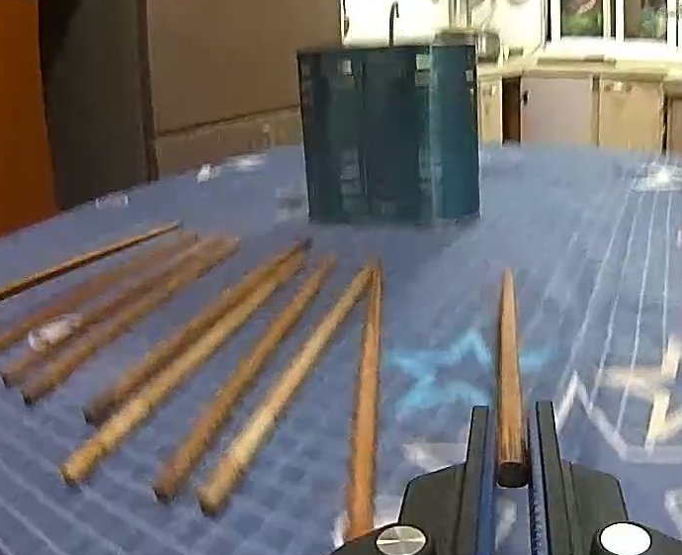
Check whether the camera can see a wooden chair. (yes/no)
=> no
Checking: how far is pixel column 333, row 184 from my camera right now, in cm? Number only.
=> 47.8
Point to the table.
=> column 609, row 279
Of the two, pixel column 73, row 225 and pixel column 65, row 487, which is closest to the camera?
=> pixel column 65, row 487
